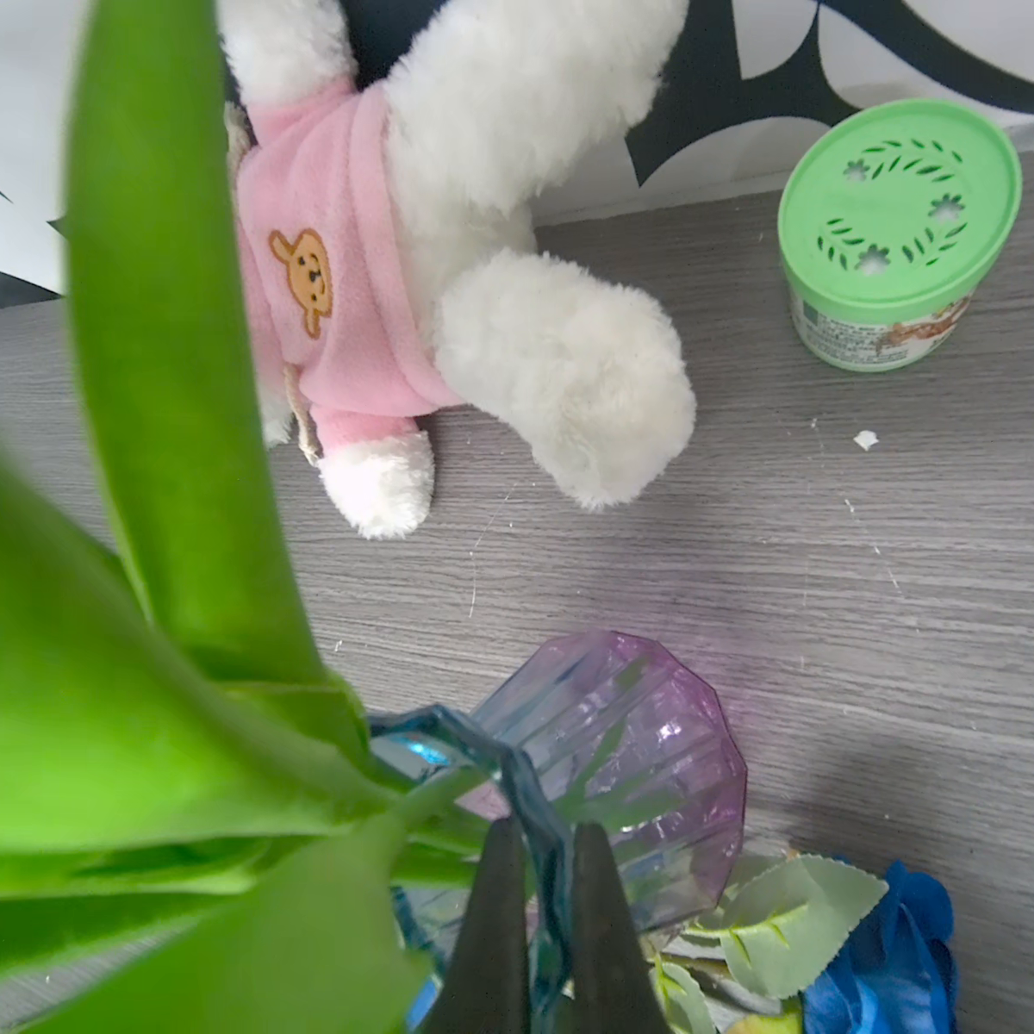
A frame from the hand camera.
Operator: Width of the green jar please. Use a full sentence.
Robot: To fit around the green jar, the fingers should spread 6.9 centimetres.
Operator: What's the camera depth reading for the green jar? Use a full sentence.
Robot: The camera sees the green jar at a depth of 18.0 centimetres.
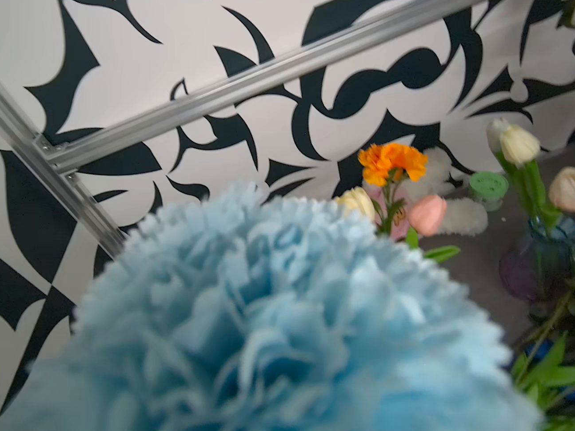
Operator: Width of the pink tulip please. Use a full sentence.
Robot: To fit around the pink tulip, the fingers should spread 4.1 centimetres.
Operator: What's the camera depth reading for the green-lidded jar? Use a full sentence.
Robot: The camera sees the green-lidded jar at a depth of 62.2 centimetres.
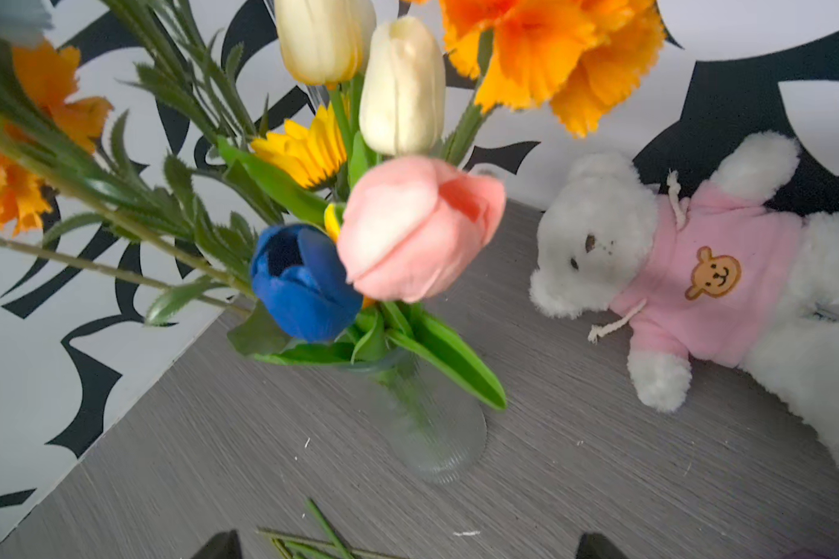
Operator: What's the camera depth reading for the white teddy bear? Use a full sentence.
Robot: The camera sees the white teddy bear at a depth of 31.3 centimetres.
